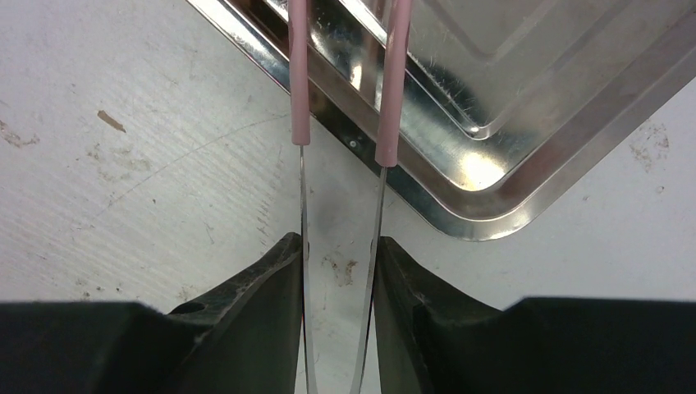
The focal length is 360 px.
1. Pixel [82, 129]: less than 9 centimeters from camera? Yes or no?
No
2. Please tell me the depth of pixel [227, 98] as seen from the camera. In cm, please. Leave out the unit.
15.0
3. Can you tell how far pixel [432, 157] is from the camera (cm)? Leave out the unit.
16.3
